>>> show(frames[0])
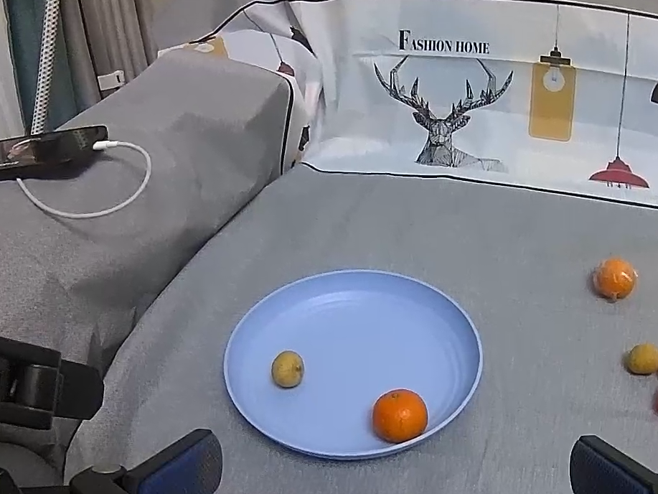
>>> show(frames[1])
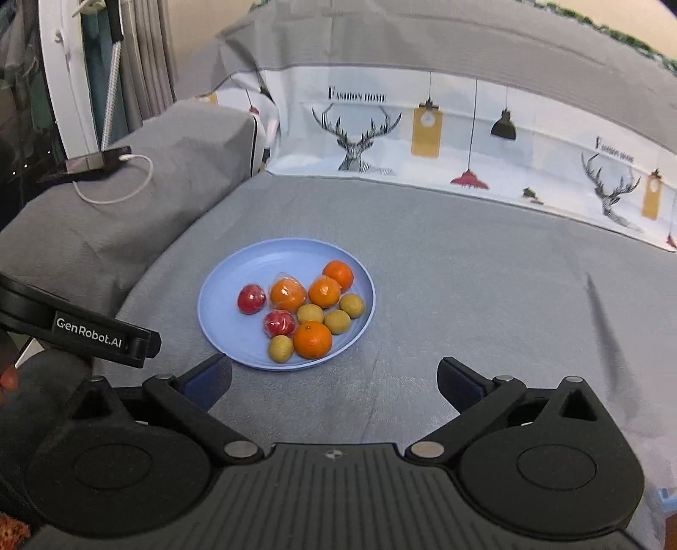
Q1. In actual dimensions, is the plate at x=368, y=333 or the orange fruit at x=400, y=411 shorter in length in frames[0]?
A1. orange fruit

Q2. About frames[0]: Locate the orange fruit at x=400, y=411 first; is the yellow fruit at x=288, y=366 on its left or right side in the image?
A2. left

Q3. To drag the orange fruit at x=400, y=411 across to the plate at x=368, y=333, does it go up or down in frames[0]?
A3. up

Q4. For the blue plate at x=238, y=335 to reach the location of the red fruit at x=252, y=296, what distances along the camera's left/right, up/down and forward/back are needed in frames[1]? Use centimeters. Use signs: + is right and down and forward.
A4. (+1.4, -4.1, +1.3)

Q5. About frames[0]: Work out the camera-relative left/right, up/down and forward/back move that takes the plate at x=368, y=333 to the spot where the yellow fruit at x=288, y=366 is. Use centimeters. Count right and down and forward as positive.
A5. (-5.8, +2.3, -5.1)

